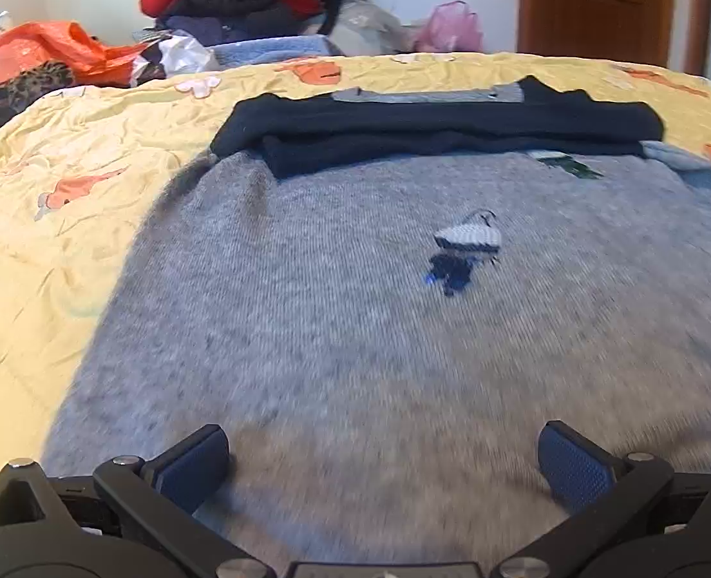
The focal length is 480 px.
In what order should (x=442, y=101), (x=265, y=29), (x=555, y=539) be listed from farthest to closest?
(x=265, y=29)
(x=442, y=101)
(x=555, y=539)

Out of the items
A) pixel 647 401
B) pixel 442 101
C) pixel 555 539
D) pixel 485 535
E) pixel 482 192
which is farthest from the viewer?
pixel 442 101

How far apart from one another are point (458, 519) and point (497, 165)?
254 millimetres

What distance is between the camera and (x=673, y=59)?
6.586 ft

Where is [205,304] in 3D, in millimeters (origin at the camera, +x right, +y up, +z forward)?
(-66, -6, 206)

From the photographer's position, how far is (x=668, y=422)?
0.436 feet

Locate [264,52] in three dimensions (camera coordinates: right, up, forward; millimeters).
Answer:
(-197, 499, 920)

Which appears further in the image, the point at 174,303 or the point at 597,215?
the point at 597,215

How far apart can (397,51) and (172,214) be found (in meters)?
1.927

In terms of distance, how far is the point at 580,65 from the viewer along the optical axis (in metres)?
0.682

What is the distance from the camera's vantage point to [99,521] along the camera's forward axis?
8.1cm

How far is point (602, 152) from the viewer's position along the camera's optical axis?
1.105 feet

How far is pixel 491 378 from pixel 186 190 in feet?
0.767

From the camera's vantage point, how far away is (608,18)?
6.468 ft

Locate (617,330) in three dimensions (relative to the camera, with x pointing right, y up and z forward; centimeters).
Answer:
(10.5, -1.6, 17.3)

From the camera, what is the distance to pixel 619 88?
55.7 centimetres

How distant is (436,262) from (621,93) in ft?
1.665

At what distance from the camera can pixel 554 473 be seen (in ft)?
0.382

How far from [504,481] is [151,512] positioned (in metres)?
0.096

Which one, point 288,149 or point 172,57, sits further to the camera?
point 172,57

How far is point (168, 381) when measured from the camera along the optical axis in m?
0.171

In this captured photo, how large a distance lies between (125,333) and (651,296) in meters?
0.232
